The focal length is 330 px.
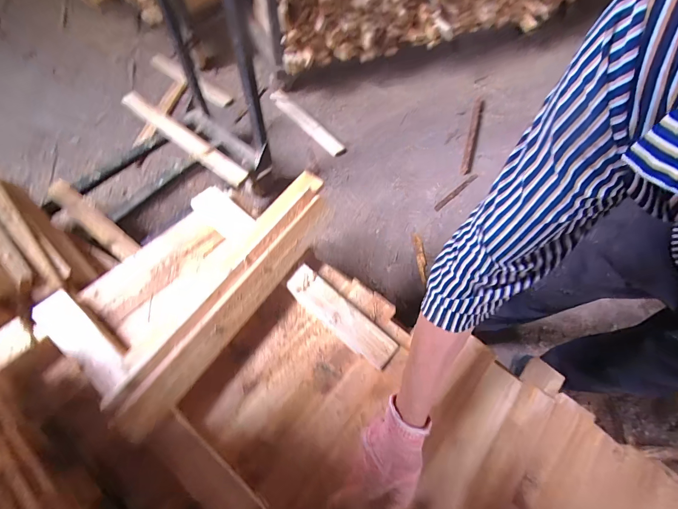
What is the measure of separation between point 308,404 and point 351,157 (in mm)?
1063

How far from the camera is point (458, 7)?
4.635 feet

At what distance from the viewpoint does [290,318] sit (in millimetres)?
627

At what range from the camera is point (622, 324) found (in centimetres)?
107.2

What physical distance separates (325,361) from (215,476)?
0.757 feet

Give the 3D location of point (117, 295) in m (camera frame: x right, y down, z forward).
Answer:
(-0.425, 0.079, 0.640)

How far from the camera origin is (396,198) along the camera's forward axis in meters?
1.270

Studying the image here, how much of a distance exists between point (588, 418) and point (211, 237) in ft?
2.388

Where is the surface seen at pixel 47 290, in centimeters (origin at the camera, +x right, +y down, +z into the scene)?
(-61.2, 7.6, 70.1)

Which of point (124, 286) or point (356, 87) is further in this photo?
point (356, 87)

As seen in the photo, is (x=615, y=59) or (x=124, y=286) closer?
(x=615, y=59)

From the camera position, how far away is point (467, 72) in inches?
65.05

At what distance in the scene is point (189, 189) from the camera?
131.1cm

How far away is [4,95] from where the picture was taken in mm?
1459

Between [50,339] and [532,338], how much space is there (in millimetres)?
1263

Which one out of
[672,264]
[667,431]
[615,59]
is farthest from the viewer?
[667,431]

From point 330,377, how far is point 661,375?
562mm

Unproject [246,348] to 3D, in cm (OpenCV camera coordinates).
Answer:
(-17.1, 17.3, 61.7)

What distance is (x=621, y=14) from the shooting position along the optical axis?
0.557 ft

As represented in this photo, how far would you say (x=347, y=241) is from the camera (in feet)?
3.876

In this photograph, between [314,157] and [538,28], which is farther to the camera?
[538,28]

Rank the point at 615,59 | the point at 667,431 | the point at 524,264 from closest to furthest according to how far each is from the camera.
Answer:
the point at 615,59 < the point at 524,264 < the point at 667,431

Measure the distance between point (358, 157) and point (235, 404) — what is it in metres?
1.079
